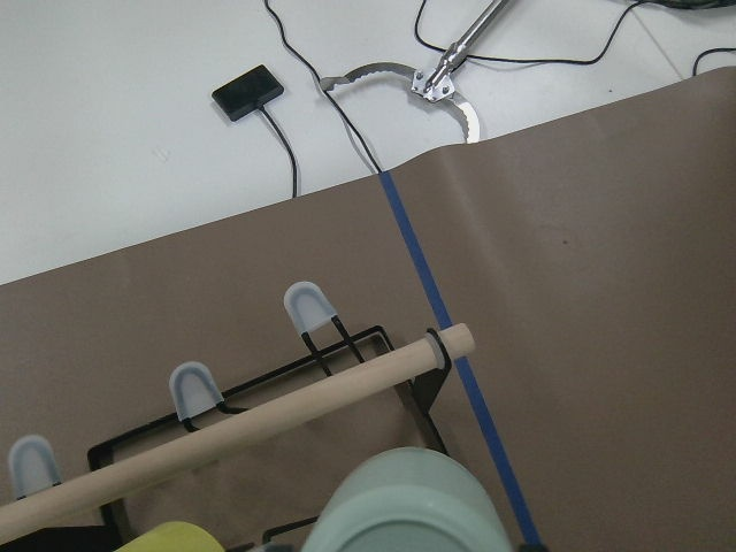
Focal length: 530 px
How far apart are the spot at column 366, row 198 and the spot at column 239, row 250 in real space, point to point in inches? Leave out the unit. 4.6
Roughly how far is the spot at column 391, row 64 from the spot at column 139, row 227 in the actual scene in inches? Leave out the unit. 13.6
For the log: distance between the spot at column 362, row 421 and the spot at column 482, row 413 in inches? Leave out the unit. 3.5
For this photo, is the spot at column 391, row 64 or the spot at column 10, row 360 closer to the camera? spot at column 10, row 360
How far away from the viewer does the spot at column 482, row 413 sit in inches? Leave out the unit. 15.4
